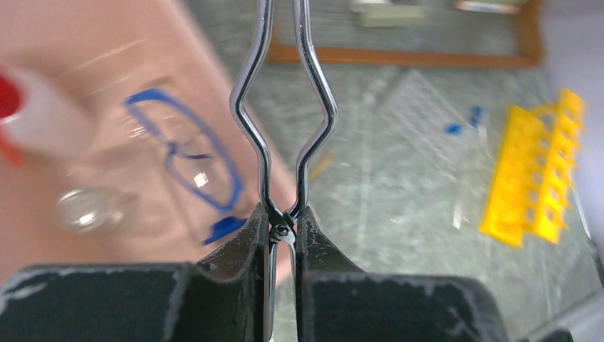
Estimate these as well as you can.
Q1. Depth-wise, pixel (150, 33) or pixel (344, 98): which comes first?
A1. pixel (150, 33)

Q2. Give me the range from the camera to pixel (152, 249).
A2. 34.3 centimeters

Q3. Depth estimate for pixel (394, 42), please.
A3. 47.9 centimeters

Q4. Which is the more distant of pixel (46, 69) and pixel (408, 239)?
A4. pixel (408, 239)

Q5. Can you tell if pixel (543, 92) is more than 100 centimeters away from the camera? Reply YES or NO.
A5. NO

Q6. How much distance lies between pixel (408, 239) and pixel (152, 249), point to point?
A6. 34.2 centimeters

